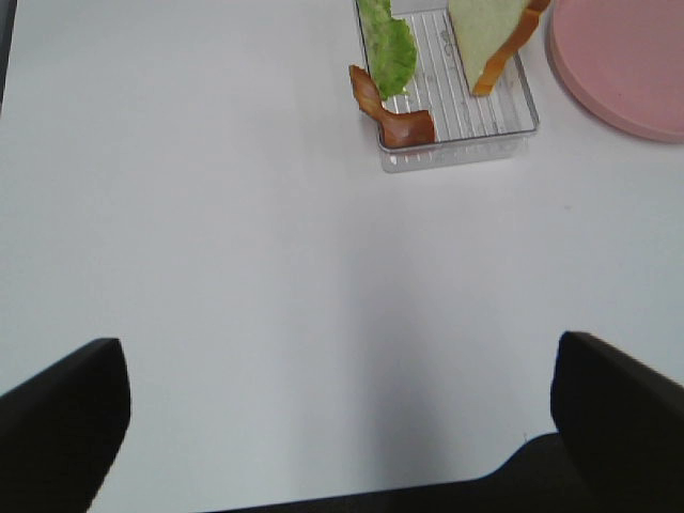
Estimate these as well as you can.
<question>How far is the lettuce at pixel column 387, row 48 from me, looking through this camera in centimeters?</question>
<answer>49.0</answer>
<question>Tell me the distance from the camera to pixel column 360, row 316. Report lengths in centimeters.</question>
<answer>43.0</answer>
<question>the depth at pixel column 465, row 456 in centimeters?</question>
<answer>39.5</answer>
<question>depth from camera for pixel column 554, row 37
Report lengths in centimeters.</question>
<answer>49.7</answer>
<question>What's the distance to pixel column 40, row 87 from the camera position in centimeters?</question>
<answer>50.4</answer>
<question>Depth estimate for pixel column 335, row 79, please. Report lengths in centimeters.</question>
<answer>50.5</answer>
<question>camera to pixel column 16, row 78 distance pls
Report lengths in centimeters.</question>
<answer>50.8</answer>
<question>Taking depth into account, what's the distance between the lettuce at pixel column 387, row 48 and pixel column 16, row 78 in centimeters?</question>
<answer>35.3</answer>
